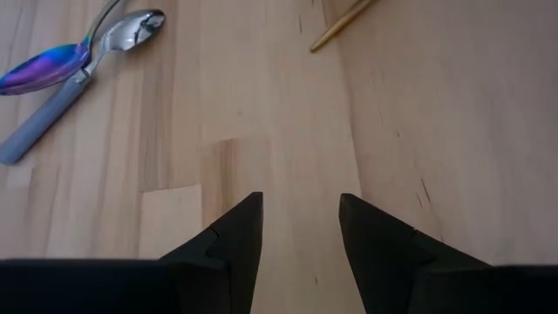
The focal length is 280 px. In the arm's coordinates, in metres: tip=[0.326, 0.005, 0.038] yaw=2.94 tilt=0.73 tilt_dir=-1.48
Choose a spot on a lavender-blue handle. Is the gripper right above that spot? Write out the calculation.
Lavender-blue handle: pixel (20, 142)
Going straight down, the gripper lands at: (321, 223)
Error right in the image ≈ -0.220 m
Error up in the image ≈ 0.064 m
Image right, in the arm's axes = (cos(yaw), sin(yaw)) = (cos(2.94), sin(2.94)) = (-0.980, 0.200)
Image up, in the arm's axes = (-sin(yaw), cos(yaw)) = (-0.200, -0.980)
Move = error right * image right + error up * image up = -0.220 * (-0.980, 0.200) + 0.064 * (-0.200, -0.980) = (0.203, -0.107) m
New position = tip + move = (0.326, 0.005) + (0.203, -0.107) = (0.529, -0.102) m
Distance to move = sqrt(0.203^2 + (-0.107)^2) = 0.229 m
Lined up (within 0.02 m)? 0.229 >= 0.02, so no
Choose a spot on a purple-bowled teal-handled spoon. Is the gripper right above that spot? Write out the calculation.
Purple-bowled teal-handled spoon: pixel (49, 68)
Going straight down, the gripper lands at: (321, 223)
Error right in the image ≈ -0.190 m
Error up in the image ≈ 0.113 m
Image right, in the arm's axes = (cos(yaw), sin(yaw)) = (cos(2.94), sin(2.94)) = (-0.980, 0.200)
Image up, in the arm's axes = (-sin(yaw), cos(yaw)) = (-0.200, -0.980)
Move = error right * image right + error up * image up = -0.190 * (-0.980, 0.200) + 0.113 * (-0.200, -0.980) = (0.164, -0.149) m
New position = tip + move = (0.326, 0.005) + (0.164, -0.149) = (0.490, -0.144) m
Distance to move = sqrt(0.164^2 + (-0.149)^2) = 0.222 m
Lined up (within 0.02 m)? 0.222 >= 0.02, so no
